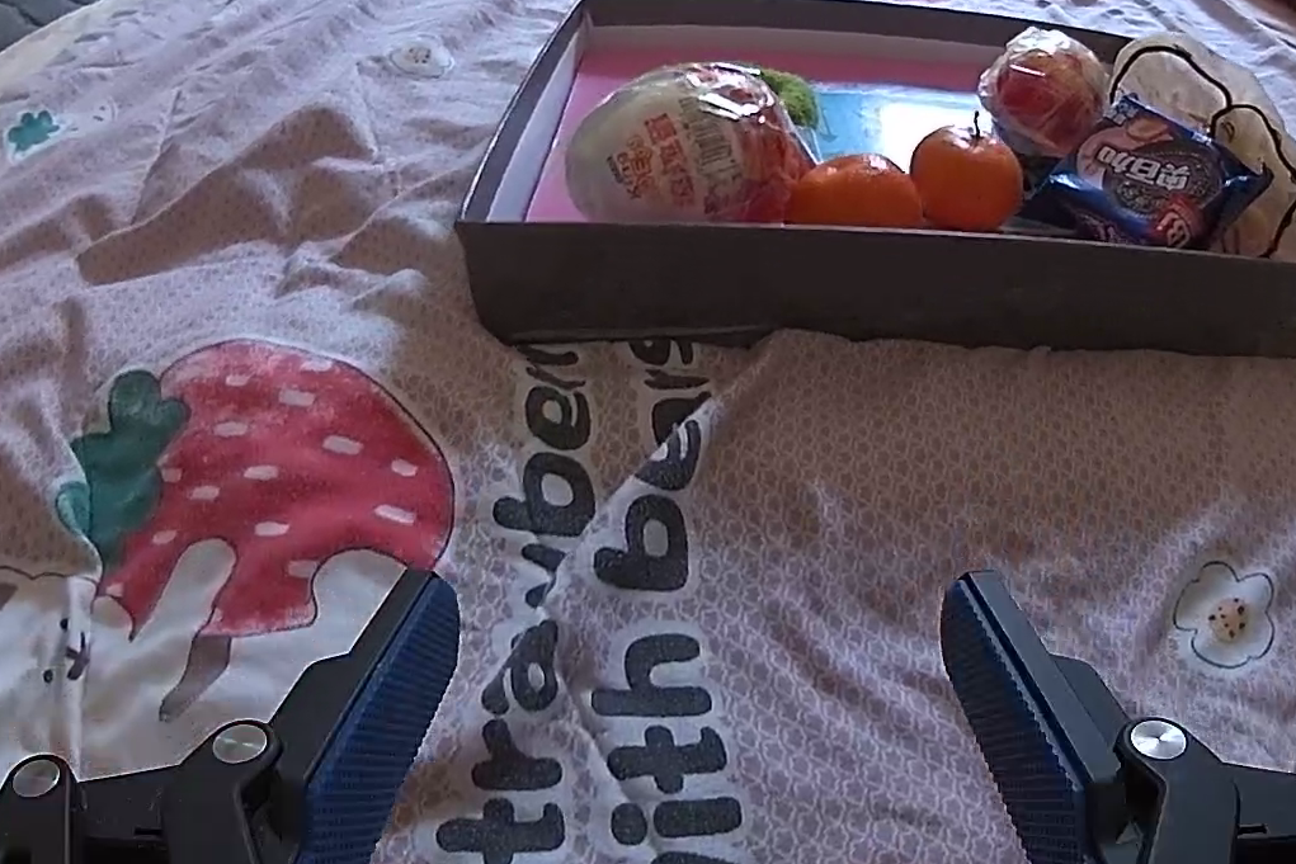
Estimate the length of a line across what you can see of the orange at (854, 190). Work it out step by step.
Real size ≈ 3.6 cm
Opposite edges: (792, 190), (917, 190)
Size in the image = 917 − 792 = 125 px
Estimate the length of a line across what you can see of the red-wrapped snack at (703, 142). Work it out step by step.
Real size ≈ 6.7 cm
Opposite edges: (570, 141), (803, 143)
Size in the image = √((803 − 570)² + (143 − 141)²) = 233 px
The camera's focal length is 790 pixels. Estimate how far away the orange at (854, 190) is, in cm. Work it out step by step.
Depth = focal length × real size / size in the image = 790 × 3.6 / 125 = 22.8 cm
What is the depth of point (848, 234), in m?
0.190
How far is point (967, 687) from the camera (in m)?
0.102
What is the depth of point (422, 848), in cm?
11.2
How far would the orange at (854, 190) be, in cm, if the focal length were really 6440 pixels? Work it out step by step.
Depth = focal length × real size / size in the image = 6440 × 3.6 / 125 = 185.5 cm
